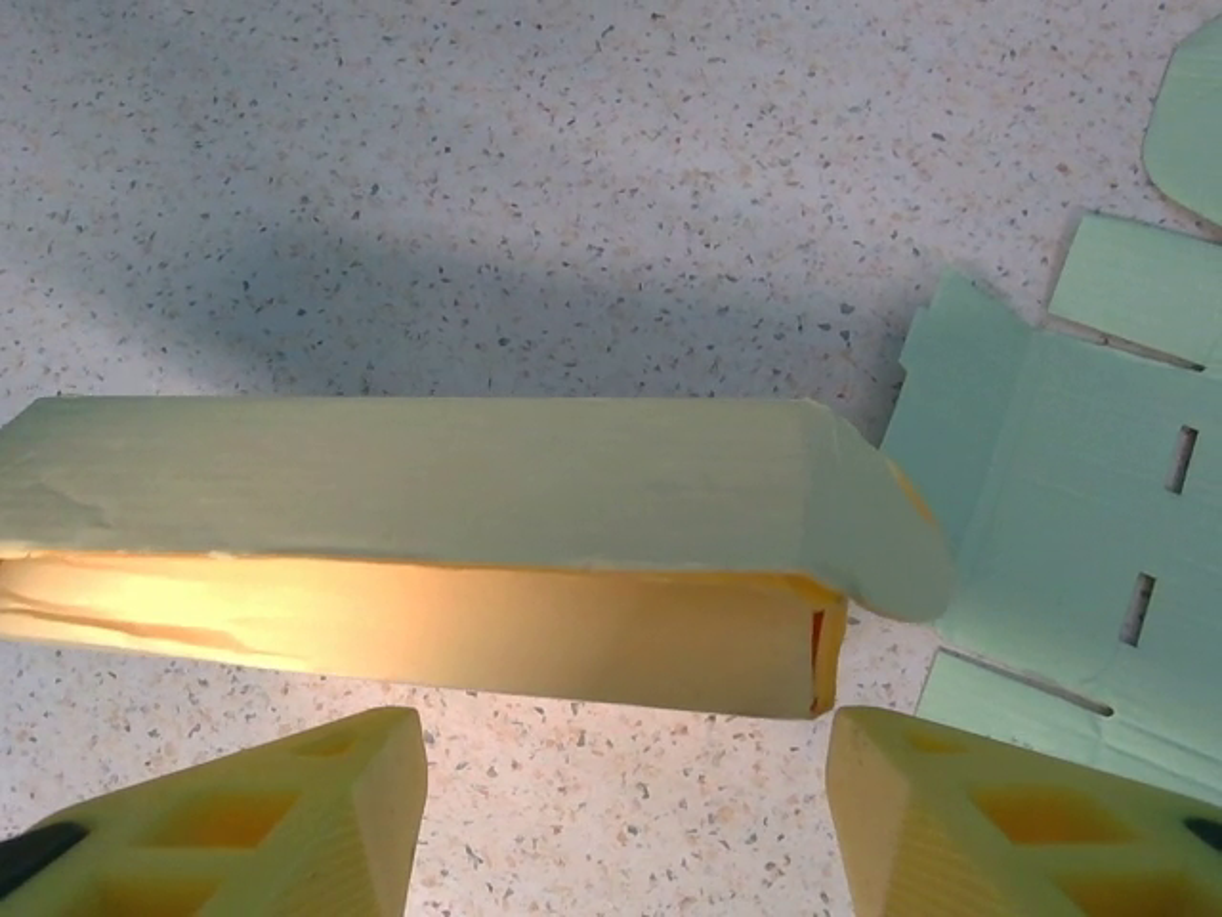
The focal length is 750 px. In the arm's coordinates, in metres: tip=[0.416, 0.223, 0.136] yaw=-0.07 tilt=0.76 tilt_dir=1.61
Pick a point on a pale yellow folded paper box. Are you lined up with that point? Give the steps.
Pale yellow folded paper box: at (442, 518)
Where the gripper would land if lowered vertically: (669, 715)
Gap right in the image ~ -0.026 m
Gap up in the image ~ 0.030 m
Image right, in the arm's axes = (cos(yaw), sin(yaw)) = (cos(-0.07), sin(-0.07)) = (0.998, -0.070)
Image up, in the arm's axes = (-sin(yaw), cos(yaw)) = (0.070, 0.998)
Move = gap right * image right + gap up * image up = -0.026 * (0.998, -0.070) + 0.030 * (0.070, 0.998) = (-0.024, 0.032) m
New position = tip + move = (0.416, 0.223) + (-0.024, 0.032) = (0.392, 0.255) m
Length of the move = sqrt((-0.024)**2 + 0.032**2) = 0.040 m
Lined up (within 0.02 m)? 0.040 >= 0.02, so no
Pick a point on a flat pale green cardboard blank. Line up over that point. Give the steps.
Flat pale green cardboard blank: at (1070, 518)
Where the gripper would land if lowered vertically: (669, 715)
Gap right in the image ~ 0.114 m
Gap up in the image ~ 0.052 m
Image right, in the arm's axes = (cos(yaw), sin(yaw)) = (cos(-0.07), sin(-0.07)) = (0.998, -0.070)
Image up, in the arm's axes = (-sin(yaw), cos(yaw)) = (0.070, 0.998)
Move = gap right * image right + gap up * image up = 0.114 * (0.998, -0.070) + 0.052 * (0.070, 0.998) = (0.117, 0.044) m
New position = tip + move = (0.416, 0.223) + (0.117, 0.044) = (0.533, 0.267) m
Length of the move = sqrt(0.117**2 + 0.044**2) = 0.125 m
Already lined up (within 0.02 m)? 0.125 >= 0.02, so no
